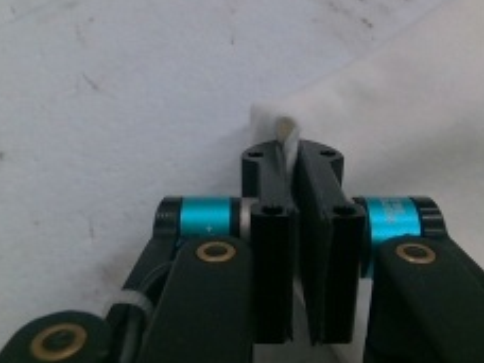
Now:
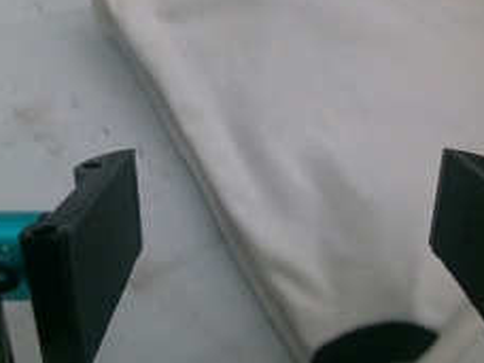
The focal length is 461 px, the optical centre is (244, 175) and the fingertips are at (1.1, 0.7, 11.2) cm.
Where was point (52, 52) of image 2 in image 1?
[128, 157]
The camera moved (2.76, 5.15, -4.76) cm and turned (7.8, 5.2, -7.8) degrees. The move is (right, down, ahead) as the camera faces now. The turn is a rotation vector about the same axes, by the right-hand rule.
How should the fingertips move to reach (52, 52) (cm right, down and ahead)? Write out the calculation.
Match in image 1: (128, 157)
Lens distortion: small
Without the rotation = (128, 157) rotated by (-7.8, -5.2, 7.8) degrees = (82, 201)
Parallax in y = 201 - 52 = 149 px
Pixels from centre = 201 - 175 = 26 px
Depth = (focal length * move down - pixels from centre * move ahead) / parallax = (461 * 5.15 - 26 * (-4.76)) / 149 = (2374.15 - (-123.76)) / 149 = 2497.91 / 149 = 16.8 cm
Right of the camera = (x - centre x) * depth / focal length = (52 - 244) * 16.8 / 461 = -7.0 cm
Down from the camera = (y - centre y) * depth / focal length = (52 - 175) * 16.8 / 461 = -4.5 cm
Offset = (right, down, depth) - fingertips = (-7.0, -4.5, 16.8) - (1.1, 0.7, 11.2) = (-8.1, -5.2, 5.6) cm
Is that point where the fingertips would close? no
